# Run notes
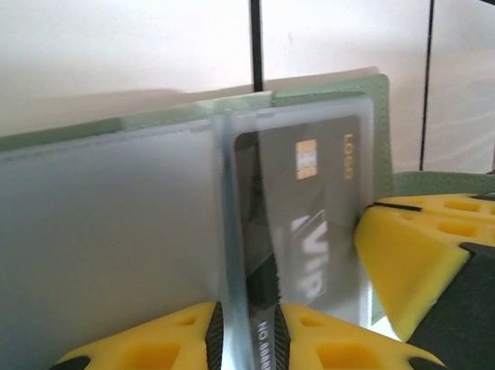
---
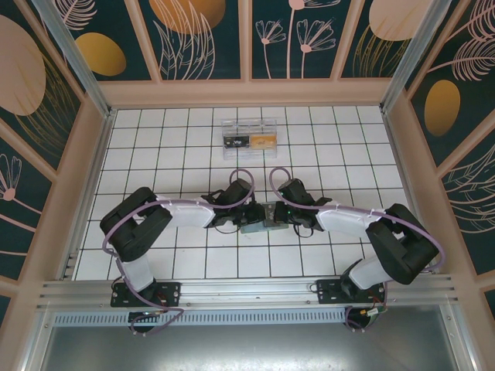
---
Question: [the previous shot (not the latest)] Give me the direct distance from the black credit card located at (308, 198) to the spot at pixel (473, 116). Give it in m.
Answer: Somewhere around 0.146 m.

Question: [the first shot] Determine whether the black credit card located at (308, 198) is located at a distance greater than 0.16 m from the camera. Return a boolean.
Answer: false

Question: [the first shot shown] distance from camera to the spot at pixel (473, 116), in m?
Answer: Roughly 0.197 m from the viewpoint.

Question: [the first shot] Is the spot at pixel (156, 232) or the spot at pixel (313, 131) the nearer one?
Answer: The spot at pixel (156, 232) is closer to the camera.

